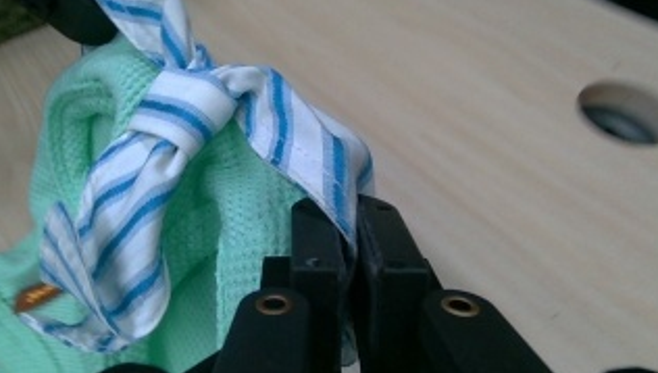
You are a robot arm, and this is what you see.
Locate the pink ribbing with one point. not in frame
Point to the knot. <186, 113>
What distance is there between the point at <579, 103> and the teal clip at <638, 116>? not found
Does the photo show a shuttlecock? no
